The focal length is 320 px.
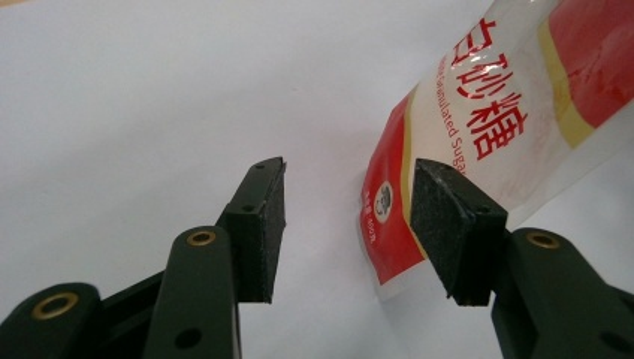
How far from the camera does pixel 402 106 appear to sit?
0.589ft

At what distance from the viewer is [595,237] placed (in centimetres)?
25.0

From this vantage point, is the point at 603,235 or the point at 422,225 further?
the point at 603,235

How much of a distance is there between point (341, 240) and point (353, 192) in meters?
0.036

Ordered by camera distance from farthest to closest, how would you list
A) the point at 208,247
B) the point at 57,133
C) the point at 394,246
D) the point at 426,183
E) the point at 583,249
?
the point at 583,249 > the point at 57,133 > the point at 394,246 > the point at 426,183 > the point at 208,247

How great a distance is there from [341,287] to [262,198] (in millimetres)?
116

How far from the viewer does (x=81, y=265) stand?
0.160 metres

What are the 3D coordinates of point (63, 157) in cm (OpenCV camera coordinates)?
(-14.5, -1.2, 18.4)

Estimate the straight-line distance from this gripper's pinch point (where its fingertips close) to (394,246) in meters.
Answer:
0.058

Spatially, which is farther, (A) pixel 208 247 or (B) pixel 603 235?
(B) pixel 603 235

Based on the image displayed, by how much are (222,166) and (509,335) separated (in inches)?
6.85

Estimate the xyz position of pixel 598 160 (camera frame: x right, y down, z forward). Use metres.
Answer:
(0.063, -0.004, 0.071)

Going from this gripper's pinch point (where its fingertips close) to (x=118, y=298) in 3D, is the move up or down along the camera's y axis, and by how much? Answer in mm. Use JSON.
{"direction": "down", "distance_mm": 18}

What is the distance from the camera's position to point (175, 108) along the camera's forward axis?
217mm

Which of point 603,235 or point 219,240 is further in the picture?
point 603,235

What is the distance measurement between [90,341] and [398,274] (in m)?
0.128

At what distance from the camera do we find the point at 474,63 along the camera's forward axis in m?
0.142

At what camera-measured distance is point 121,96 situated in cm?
21.3

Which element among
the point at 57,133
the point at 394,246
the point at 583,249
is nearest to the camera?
the point at 394,246

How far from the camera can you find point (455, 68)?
0.149m

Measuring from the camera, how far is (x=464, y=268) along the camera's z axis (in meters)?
0.076

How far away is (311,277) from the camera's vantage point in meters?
0.180

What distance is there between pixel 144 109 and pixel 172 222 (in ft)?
0.273

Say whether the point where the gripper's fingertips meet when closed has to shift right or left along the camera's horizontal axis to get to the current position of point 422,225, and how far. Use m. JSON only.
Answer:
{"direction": "right", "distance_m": 0.022}

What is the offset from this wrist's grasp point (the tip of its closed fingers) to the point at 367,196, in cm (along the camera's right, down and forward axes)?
(1.9, 0.4, 7.7)

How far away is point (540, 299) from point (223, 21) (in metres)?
0.290

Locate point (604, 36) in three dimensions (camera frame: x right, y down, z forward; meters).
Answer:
(0.072, -0.035, 0.080)
